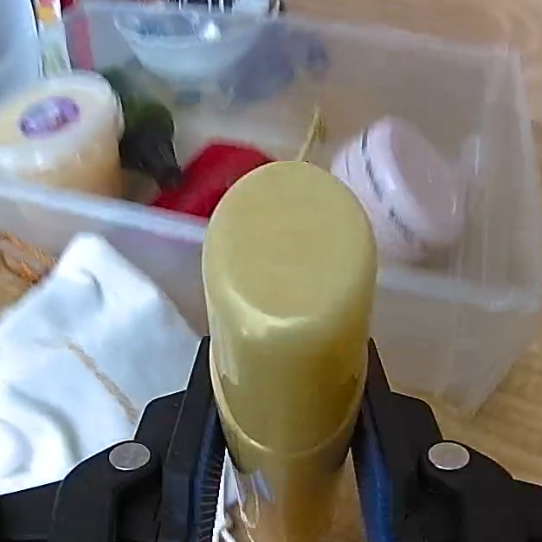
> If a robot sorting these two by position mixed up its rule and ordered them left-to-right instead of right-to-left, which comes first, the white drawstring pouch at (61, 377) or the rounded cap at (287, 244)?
the white drawstring pouch
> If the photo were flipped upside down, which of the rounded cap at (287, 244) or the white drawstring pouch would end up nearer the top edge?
the white drawstring pouch
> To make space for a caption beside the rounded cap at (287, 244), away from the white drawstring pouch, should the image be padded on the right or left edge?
right
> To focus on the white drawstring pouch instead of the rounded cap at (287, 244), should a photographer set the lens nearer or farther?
farther
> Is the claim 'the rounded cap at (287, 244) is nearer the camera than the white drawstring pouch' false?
no
